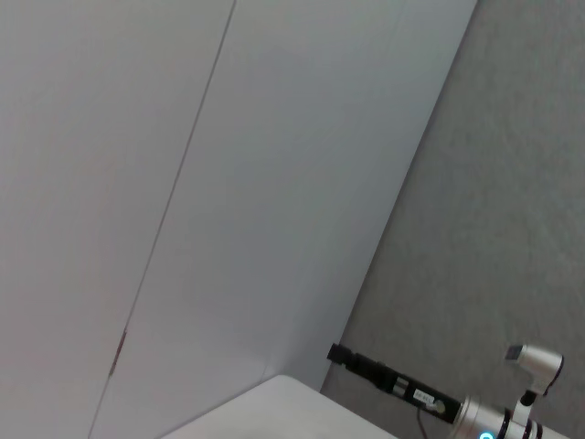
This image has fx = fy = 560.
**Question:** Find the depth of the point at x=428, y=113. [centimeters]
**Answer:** 118.9 cm

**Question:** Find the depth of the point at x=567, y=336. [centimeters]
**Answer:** 112.5 cm

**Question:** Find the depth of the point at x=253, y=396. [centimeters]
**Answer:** 91.1 cm

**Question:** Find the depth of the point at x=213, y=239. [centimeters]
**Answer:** 66.9 cm

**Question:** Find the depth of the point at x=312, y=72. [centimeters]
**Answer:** 72.1 cm

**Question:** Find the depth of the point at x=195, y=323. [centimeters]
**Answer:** 70.6 cm

